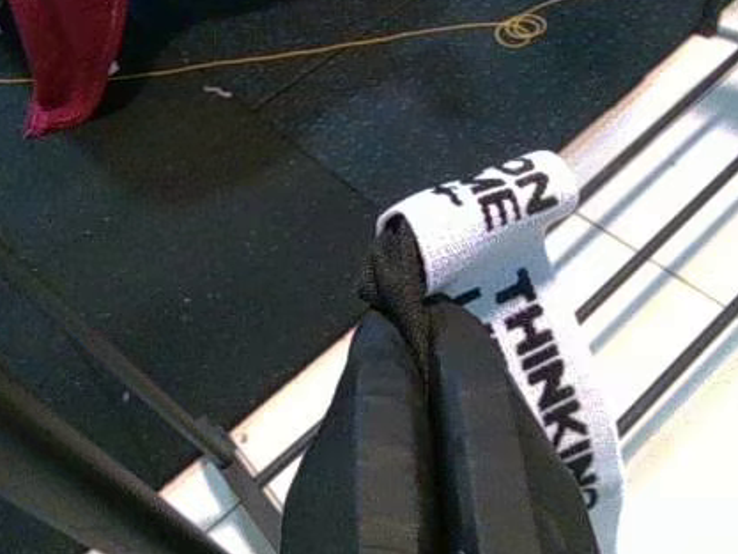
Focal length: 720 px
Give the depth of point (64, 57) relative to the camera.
117.3 centimeters
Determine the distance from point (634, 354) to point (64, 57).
99.4 centimeters
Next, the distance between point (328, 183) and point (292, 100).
20.5 centimeters
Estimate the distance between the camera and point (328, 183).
106.8 centimeters
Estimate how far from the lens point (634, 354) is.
84.2 centimeters
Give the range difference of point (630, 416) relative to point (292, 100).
-42.1 centimeters
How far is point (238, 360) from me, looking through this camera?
93.1 centimeters
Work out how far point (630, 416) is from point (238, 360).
47.6 centimeters
